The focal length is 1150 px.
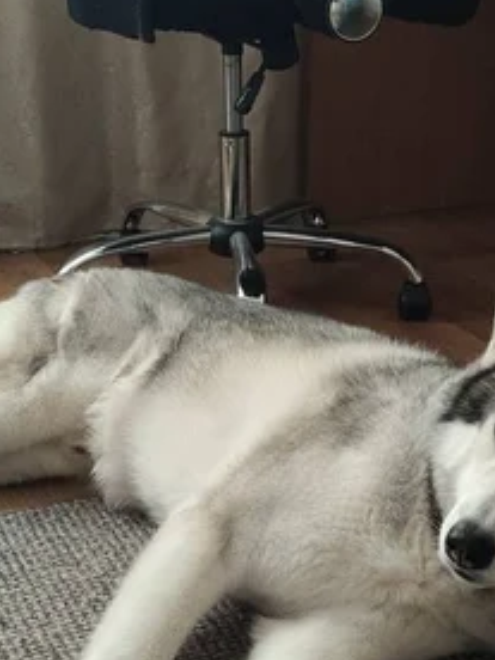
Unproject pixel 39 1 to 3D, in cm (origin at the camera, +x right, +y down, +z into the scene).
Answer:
(-54, -85, 315)

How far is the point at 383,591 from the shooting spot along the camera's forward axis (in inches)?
55.6

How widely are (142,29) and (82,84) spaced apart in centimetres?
93

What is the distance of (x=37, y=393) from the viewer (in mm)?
1929

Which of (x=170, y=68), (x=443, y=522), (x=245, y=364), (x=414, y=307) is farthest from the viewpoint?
(x=170, y=68)

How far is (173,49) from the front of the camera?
3.34 m

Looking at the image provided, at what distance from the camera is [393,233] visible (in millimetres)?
3643

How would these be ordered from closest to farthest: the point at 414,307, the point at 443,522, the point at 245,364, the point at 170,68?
the point at 443,522 → the point at 245,364 → the point at 414,307 → the point at 170,68

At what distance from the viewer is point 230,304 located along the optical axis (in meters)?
1.99

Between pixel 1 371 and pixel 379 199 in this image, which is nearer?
pixel 1 371

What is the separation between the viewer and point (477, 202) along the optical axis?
3.98 metres

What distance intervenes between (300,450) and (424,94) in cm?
243

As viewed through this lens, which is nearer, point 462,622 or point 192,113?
point 462,622

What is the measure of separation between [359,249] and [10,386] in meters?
1.26

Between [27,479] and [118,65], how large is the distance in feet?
5.33

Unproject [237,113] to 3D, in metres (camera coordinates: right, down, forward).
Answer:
(-0.02, -0.52, 2.86)

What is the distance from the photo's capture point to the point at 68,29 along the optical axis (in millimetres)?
3223

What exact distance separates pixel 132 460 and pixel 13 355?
0.98ft

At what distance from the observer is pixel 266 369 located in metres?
1.81

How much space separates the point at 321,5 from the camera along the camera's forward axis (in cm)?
234

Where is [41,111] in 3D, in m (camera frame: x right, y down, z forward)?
(-0.56, -0.58, 3.22)

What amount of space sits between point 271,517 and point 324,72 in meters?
2.31

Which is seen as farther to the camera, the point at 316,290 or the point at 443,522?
the point at 316,290
